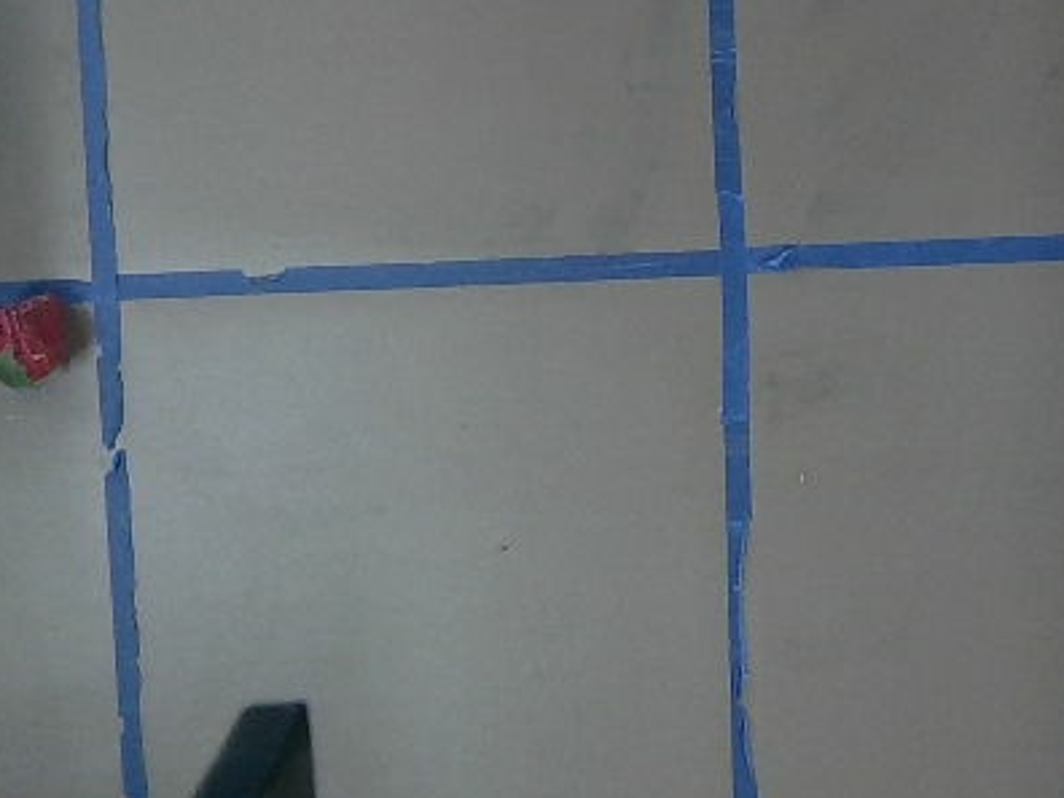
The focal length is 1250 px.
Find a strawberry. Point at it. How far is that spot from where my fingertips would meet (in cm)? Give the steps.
Where the fingertips would meet: at (683, 727), depth: about 16.0 cm
Strawberry: at (22, 342), depth: about 45.8 cm
Ahead = object depth - fingertip depth = 45.8 - 16.0 = 29.8 cm
Right of the fingertips: about -22.0 cm
Down from the fingertips: about -3.4 cm
Distance = sqrt(ahead^2 + right^2 + down^2) = sqrt(29.8^2 + (-22.0)^2 + (-3.4)^2) = 37.2 cm
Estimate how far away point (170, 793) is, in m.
0.496
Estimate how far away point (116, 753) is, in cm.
49.5
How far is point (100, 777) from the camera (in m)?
0.496
